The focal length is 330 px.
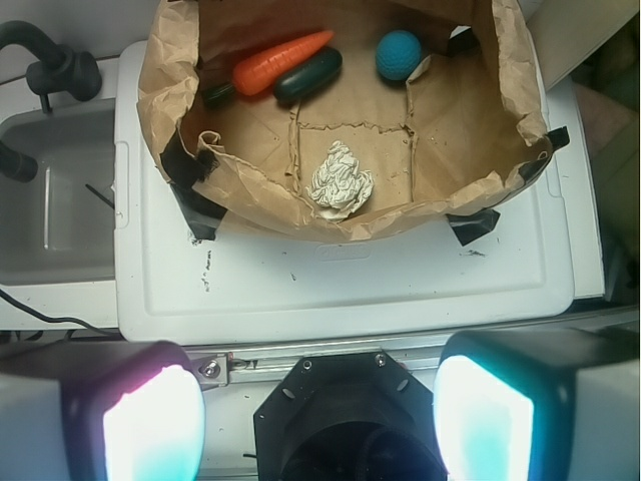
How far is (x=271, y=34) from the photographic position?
0.932ft

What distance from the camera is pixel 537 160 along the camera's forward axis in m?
0.16

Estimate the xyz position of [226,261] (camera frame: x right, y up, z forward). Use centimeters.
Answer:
(-6.9, -1.4, 29.3)

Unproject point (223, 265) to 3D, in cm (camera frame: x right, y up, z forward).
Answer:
(-7.1, -1.7, 29.3)

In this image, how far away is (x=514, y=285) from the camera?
28.2 cm

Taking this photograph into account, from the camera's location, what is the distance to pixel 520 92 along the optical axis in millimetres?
180

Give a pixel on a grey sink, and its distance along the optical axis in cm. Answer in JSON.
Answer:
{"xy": [54, 200], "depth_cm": 36.1}

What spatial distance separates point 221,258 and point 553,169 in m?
0.31

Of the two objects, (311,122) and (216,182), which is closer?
(216,182)

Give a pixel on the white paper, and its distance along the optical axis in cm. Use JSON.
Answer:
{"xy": [342, 181], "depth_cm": 26.2}

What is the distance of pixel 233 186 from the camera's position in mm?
174

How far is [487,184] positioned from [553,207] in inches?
7.03

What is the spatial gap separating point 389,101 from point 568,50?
0.16 m

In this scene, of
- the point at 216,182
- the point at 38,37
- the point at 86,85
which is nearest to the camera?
the point at 216,182

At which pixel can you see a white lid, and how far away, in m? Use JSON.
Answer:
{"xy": [351, 282], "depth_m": 0.286}

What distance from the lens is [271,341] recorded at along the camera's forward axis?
28.6 cm

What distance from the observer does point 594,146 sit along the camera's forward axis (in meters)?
0.29

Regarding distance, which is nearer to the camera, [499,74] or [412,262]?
[499,74]

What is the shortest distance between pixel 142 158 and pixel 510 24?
0.31 meters

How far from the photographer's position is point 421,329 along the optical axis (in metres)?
0.28
